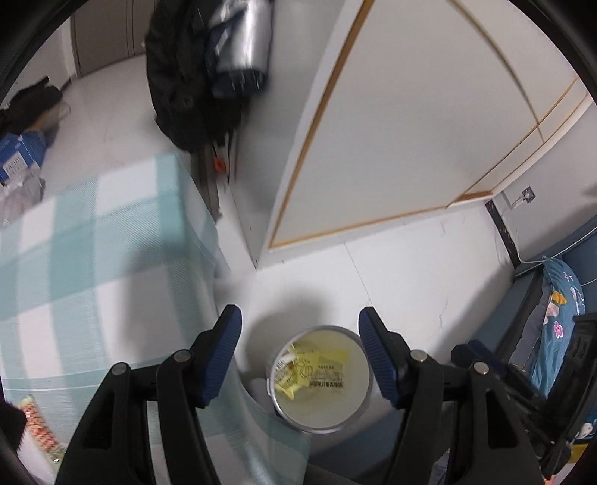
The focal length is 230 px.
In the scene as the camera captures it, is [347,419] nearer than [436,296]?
Yes

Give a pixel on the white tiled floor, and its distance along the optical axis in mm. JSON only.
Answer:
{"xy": [410, 269], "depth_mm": 785}

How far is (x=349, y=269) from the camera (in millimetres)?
720

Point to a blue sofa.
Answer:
(502, 318)

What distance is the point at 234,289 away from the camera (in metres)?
0.61

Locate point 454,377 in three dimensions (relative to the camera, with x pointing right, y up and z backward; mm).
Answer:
(60, -47, -63)

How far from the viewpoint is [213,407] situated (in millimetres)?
144

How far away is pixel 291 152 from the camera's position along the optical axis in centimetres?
28.0

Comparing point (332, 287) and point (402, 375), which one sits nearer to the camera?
point (402, 375)

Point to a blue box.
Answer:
[22,153]

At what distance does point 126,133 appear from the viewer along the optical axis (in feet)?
2.35

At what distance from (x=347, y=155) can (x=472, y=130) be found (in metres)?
0.32

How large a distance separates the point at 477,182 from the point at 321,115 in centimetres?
84.7

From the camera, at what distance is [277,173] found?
1.089 ft

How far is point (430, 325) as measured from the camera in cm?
71.3

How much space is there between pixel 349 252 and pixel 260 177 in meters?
0.43

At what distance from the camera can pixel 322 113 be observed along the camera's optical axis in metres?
0.22

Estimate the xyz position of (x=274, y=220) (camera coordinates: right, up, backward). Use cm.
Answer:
(-4.5, 6.4, -42.9)

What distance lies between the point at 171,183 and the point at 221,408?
0.712 feet

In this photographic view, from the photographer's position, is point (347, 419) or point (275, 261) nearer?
point (347, 419)
